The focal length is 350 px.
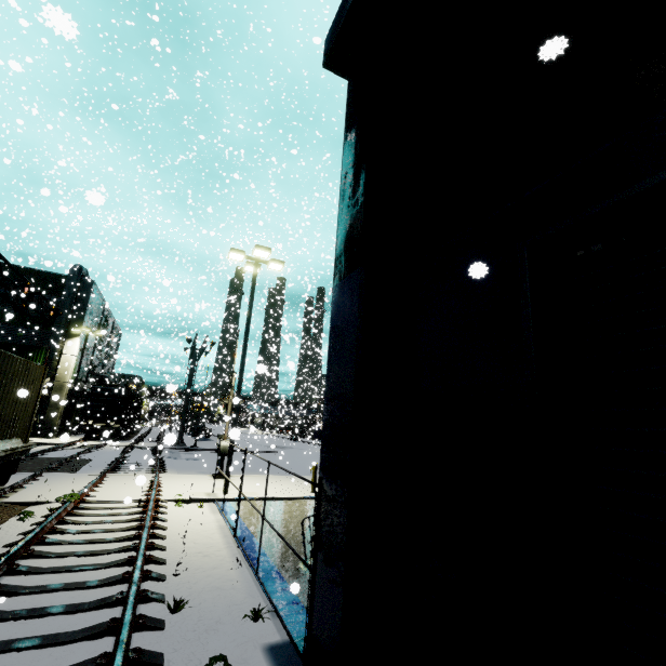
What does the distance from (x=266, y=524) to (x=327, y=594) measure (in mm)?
6614

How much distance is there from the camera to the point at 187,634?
464cm

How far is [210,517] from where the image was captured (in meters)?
10.4

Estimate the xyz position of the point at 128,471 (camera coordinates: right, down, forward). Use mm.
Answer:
(-10014, 6780, 16715)

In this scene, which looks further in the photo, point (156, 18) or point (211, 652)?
point (156, 18)

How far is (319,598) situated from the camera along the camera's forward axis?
165 inches

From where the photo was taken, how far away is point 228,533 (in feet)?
29.6

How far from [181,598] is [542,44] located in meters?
8.10

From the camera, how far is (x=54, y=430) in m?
30.1

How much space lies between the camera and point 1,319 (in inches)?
1193

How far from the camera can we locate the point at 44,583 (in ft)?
18.3

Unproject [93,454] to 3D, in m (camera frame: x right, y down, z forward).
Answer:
(-16.04, 8.13, 22.90)

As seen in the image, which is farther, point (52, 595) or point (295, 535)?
point (295, 535)

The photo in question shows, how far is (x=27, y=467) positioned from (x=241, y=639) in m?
17.5

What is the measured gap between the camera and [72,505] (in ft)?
32.1

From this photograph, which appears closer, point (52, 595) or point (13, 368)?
point (52, 595)

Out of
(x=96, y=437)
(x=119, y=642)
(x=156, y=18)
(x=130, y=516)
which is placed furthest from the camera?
(x=96, y=437)

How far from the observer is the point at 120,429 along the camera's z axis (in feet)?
111

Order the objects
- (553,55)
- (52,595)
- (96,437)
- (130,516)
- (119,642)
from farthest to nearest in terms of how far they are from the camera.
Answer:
(96,437)
(130,516)
(52,595)
(119,642)
(553,55)

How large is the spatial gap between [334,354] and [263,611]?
4264mm

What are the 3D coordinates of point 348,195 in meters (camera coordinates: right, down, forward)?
(0.25, -2.22, 5.61)

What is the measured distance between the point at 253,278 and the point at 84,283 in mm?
27507

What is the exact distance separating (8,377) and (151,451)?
63.0 feet
